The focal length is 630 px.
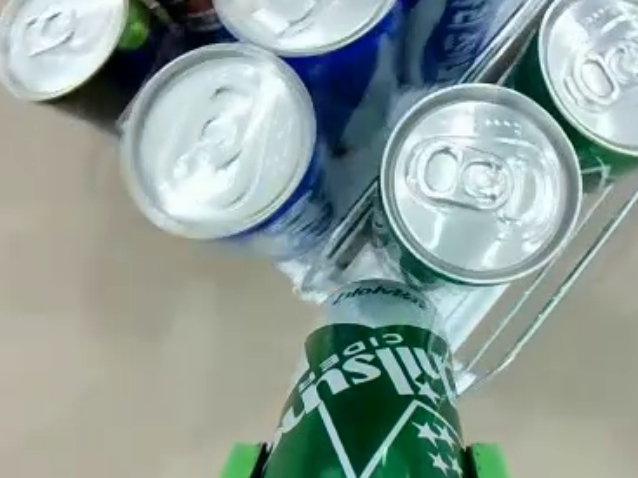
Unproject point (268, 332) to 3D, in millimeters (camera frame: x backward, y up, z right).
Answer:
(-304, -46, -25)

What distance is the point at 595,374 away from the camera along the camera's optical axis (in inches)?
11.12

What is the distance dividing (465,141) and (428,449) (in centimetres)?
8.2

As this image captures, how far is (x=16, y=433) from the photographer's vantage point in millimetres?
319

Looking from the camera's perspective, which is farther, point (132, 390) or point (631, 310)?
point (132, 390)

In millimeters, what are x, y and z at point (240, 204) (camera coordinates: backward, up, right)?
(-162, 9, -20)

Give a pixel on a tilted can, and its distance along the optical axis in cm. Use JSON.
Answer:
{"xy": [358, 426], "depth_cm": 11.6}

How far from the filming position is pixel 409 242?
16.2 centimetres

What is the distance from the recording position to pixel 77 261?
32.0 centimetres

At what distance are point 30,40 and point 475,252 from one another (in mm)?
160

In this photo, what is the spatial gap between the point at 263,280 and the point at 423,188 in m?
0.158

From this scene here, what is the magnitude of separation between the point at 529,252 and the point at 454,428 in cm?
5.2

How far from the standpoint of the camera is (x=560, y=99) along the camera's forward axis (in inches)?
6.11

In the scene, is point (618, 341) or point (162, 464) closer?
point (618, 341)

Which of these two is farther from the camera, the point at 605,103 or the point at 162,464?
the point at 162,464

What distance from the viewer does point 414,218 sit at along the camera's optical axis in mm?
161

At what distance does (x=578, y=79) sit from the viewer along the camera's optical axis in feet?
0.508

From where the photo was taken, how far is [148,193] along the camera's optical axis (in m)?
0.166
